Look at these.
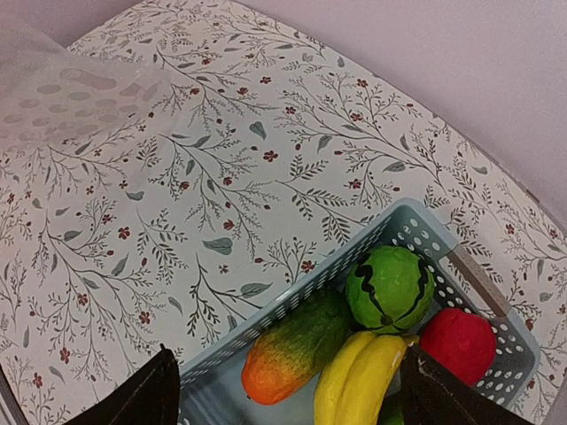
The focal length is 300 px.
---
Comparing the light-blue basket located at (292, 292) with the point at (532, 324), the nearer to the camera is the light-blue basket located at (292, 292).
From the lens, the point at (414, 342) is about 23.8 cm away.
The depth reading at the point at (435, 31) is 31.9 cm.
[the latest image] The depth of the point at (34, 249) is 31.2 cm.
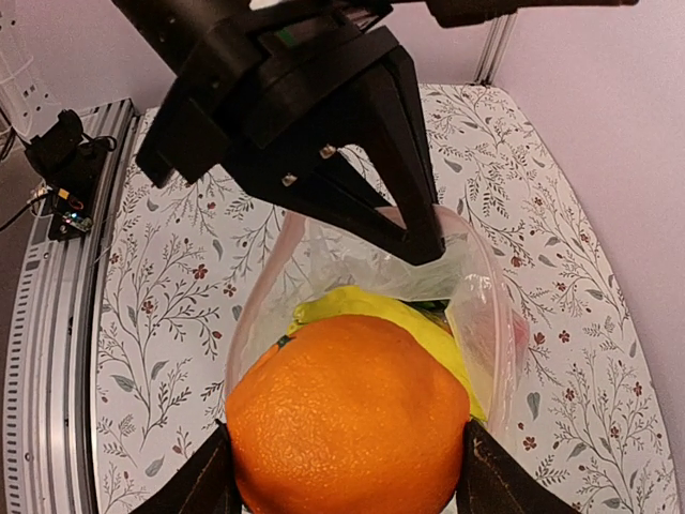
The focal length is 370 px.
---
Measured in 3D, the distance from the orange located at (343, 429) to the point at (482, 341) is 7.3 cm.
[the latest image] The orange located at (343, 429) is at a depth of 7.2 cm.
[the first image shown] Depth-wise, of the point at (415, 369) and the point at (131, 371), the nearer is the point at (415, 369).
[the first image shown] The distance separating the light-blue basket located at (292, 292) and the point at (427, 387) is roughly 14.7 cm.
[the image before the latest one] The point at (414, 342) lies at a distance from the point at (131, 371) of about 28.2 cm.
